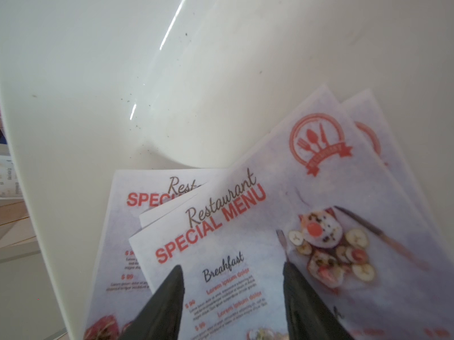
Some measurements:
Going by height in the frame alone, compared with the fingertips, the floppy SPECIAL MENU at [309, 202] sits higher.
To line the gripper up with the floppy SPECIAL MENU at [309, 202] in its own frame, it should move 3.2cm right and 3.8cm up.
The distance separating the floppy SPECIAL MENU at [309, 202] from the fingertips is 5.0cm.
